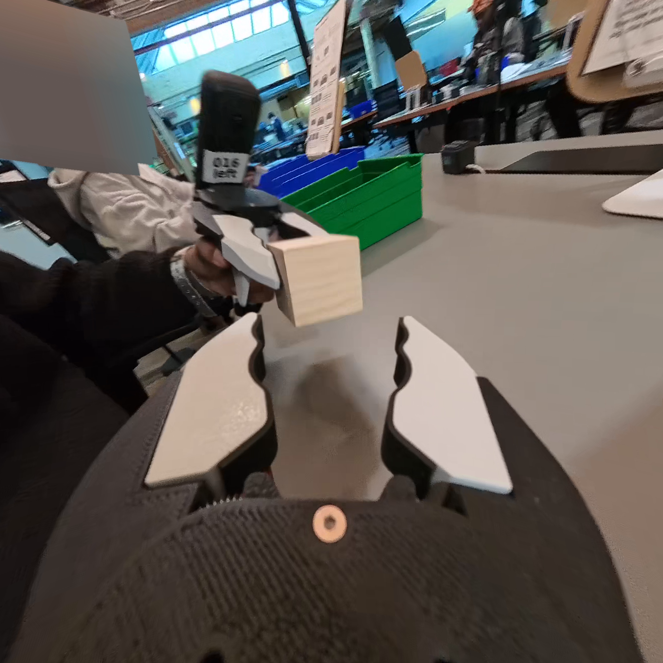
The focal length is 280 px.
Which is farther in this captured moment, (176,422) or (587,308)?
(587,308)

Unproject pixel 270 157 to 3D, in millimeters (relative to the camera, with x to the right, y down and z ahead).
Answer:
(-1078, -3053, 4894)

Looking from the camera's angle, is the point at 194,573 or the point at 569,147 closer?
the point at 194,573

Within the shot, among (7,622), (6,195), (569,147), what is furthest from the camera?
(6,195)

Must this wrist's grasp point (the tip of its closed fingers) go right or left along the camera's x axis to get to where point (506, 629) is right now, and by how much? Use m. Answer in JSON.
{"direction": "right", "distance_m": 0.025}

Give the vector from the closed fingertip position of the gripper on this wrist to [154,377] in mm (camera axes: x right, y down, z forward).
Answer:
(-1169, 312, 1696)

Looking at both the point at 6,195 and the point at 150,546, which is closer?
the point at 150,546

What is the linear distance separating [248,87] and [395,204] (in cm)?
31.7

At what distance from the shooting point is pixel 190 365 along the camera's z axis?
0.303 ft

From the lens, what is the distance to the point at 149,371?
194.6 centimetres

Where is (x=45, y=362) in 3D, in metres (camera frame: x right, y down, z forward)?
(-0.274, 0.029, 0.266)

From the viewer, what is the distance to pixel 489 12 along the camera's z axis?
1646 millimetres

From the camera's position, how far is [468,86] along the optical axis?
2.18m

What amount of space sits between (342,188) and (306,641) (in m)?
0.69

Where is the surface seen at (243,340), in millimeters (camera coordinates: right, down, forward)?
(-34, 4, 106)

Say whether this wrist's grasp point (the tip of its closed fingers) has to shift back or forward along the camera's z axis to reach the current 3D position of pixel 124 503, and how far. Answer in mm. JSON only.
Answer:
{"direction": "back", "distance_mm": 90}

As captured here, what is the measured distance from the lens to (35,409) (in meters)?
0.23

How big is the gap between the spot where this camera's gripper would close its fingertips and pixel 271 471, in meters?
0.15

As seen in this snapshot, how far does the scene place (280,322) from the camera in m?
0.41

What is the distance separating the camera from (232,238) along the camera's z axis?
19.8 cm

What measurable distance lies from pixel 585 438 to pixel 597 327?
0.11 m

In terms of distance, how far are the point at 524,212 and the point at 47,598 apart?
0.54 metres

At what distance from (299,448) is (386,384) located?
0.09m

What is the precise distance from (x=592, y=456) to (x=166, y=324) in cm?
45.7

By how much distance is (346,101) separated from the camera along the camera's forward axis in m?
4.78

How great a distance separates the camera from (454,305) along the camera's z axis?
30.6 cm

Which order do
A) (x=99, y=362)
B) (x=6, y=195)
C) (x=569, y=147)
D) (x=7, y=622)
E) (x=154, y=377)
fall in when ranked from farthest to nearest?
(x=154, y=377)
(x=6, y=195)
(x=569, y=147)
(x=99, y=362)
(x=7, y=622)
